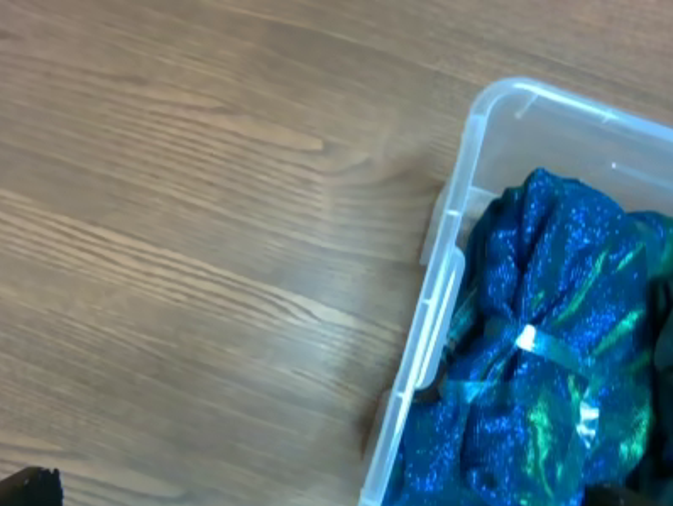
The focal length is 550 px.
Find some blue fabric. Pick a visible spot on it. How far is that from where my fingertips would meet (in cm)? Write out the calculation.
Where the fingertips would meet: at (319, 500), depth ≈ 9.5 cm
Blue fabric: at (526, 430), depth ≈ 30.1 cm
Forward = object depth - fingertip depth = 30.1 - 9.5 = 20.6 cm
Right of the fingertips ≈ 11.2 cm
Down from the fingertips ≈ 3.4 cm
Distance = sqrt(forward^2 + right^2 + down^2) = sqrt(20.6^2 + 11.2^2 + 3.4^2) = 23.7 cm
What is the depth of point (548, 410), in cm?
30.5
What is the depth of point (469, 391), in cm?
30.8
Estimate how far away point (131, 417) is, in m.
0.402
